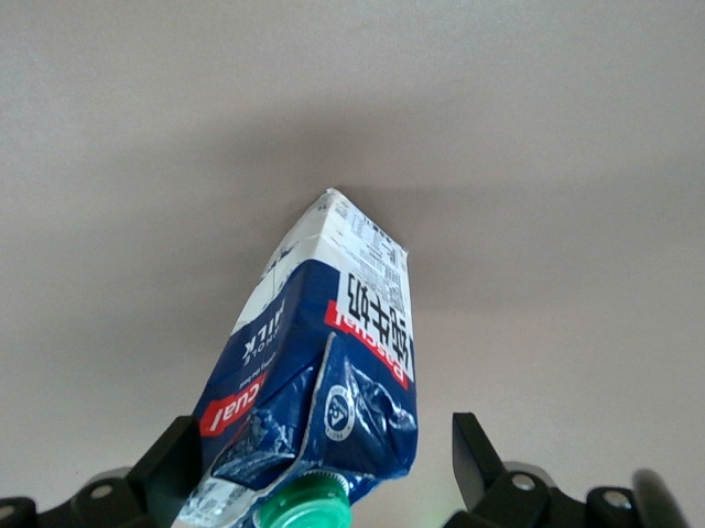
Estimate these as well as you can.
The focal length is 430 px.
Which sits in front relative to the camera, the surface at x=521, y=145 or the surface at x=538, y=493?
The surface at x=538, y=493.
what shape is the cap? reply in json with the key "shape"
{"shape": "round"}
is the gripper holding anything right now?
no, its jaws are open
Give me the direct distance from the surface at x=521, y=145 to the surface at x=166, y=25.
23.2 centimetres.
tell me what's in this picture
a blue and white drink carton with some red labels lies on a plain pale surface, with the black fingers of a gripper on either side of it.
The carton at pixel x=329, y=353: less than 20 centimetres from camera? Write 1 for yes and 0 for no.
1
